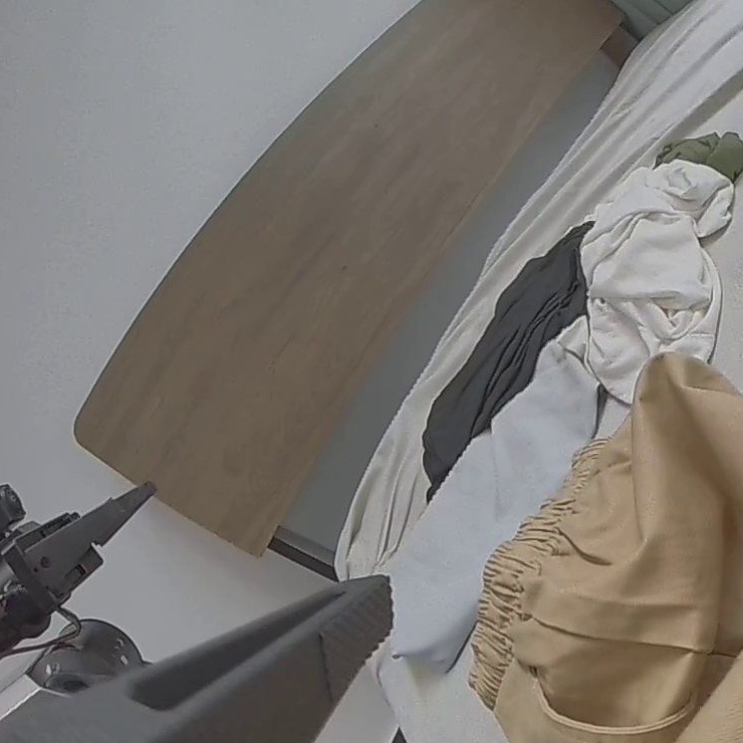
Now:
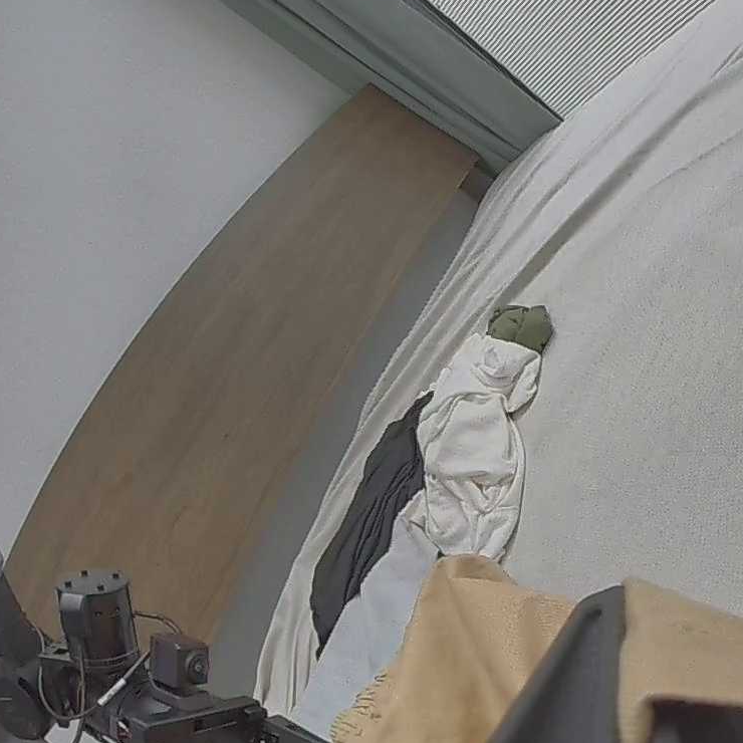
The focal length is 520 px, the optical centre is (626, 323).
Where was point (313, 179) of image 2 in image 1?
[453, 19]
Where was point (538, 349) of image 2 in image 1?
[732, 177]
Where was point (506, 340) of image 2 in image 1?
[696, 163]
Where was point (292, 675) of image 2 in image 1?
[388, 519]
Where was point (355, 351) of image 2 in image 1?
[486, 197]
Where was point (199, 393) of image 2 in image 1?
[319, 222]
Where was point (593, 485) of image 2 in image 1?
out of view
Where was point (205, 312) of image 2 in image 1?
[332, 142]
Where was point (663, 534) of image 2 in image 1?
out of view
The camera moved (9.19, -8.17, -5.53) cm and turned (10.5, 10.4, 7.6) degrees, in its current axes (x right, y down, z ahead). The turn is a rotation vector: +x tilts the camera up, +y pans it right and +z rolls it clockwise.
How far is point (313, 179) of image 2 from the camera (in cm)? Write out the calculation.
Match in image 1: (453, 19)
Lens distortion: too large to triangulate
Estimated depth: about 111.7 cm
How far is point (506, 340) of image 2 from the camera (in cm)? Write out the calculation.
Match in image 1: (696, 163)
Lens distortion: small
Corrected for the turn = (696, 163) rotated by (-10.5, -10.4, -7.6) degrees = (586, 262)
Shift in x = 586 - 506 = 80 px
Pixels from centre = 586 - 626 = -40 px
Depth = (focal length * move right - pixels from centre * move ahead) / shift = (520 * 9.19 - (-40) * (-5.53)) / 80 = (4778.8 - 221.2) / 80 = 4557.6 / 80 = 57.0 cm
